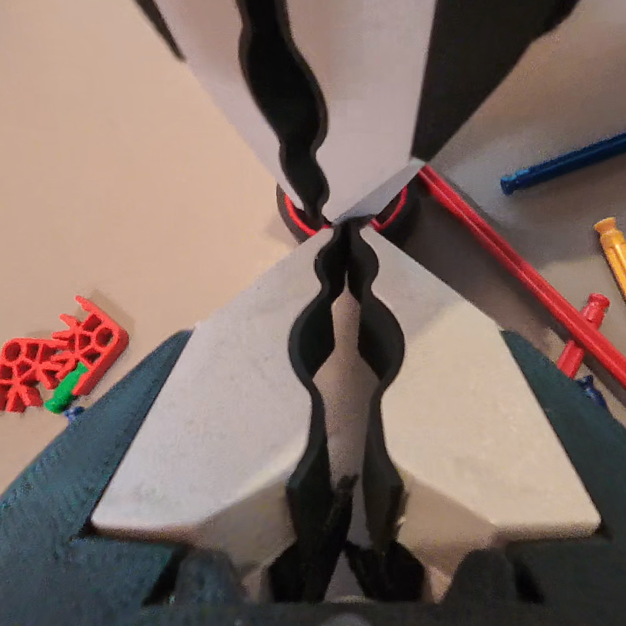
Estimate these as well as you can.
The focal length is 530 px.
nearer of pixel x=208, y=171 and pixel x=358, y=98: Pixel x=358, y=98.
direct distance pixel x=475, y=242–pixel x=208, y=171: 97 millimeters.
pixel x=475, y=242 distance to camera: 163 millimeters.
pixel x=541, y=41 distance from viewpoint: 174 millimeters.
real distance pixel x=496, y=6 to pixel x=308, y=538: 135 millimeters.
